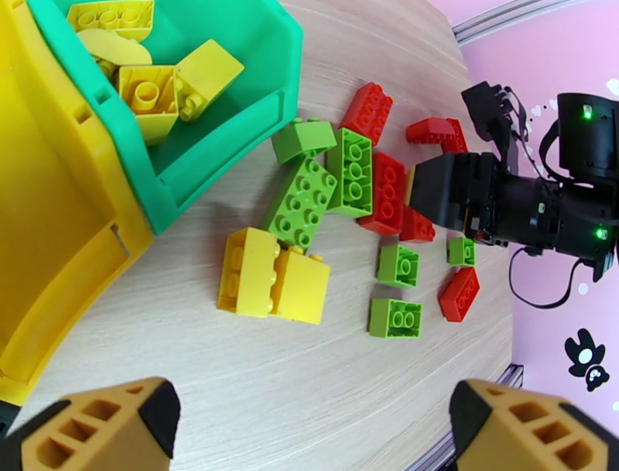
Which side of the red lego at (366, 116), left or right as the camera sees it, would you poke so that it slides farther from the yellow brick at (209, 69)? left
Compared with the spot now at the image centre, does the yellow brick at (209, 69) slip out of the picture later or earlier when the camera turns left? later
